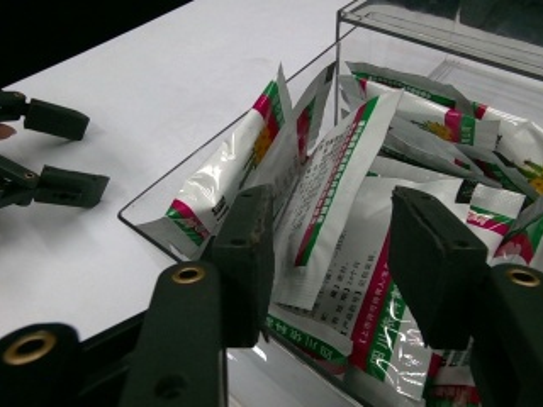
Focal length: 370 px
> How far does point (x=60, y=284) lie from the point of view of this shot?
23.0 cm
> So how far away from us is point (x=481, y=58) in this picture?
14.5 cm
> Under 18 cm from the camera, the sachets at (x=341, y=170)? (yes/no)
yes
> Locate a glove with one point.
I can't see the glove here.
